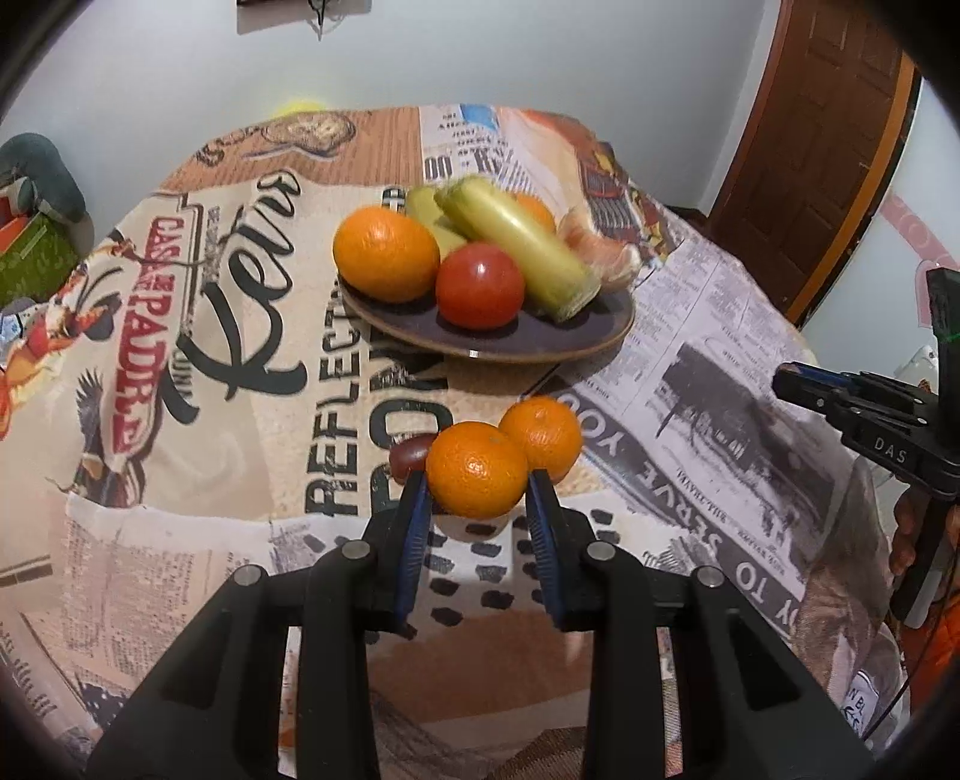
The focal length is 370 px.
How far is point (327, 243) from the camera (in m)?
0.264
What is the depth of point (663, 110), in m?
1.175
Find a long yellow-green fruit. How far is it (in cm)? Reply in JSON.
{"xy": [516, 243], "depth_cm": 20.0}
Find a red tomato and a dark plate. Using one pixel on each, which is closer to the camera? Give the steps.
Red tomato: at (479, 285), depth ≈ 17.7 cm
Dark plate: at (510, 336), depth ≈ 20.3 cm
Compare the depths: 17.7 < 20.3
Answer: red tomato
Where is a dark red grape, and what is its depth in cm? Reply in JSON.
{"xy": [410, 455], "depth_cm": 14.6}
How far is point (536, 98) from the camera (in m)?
1.040
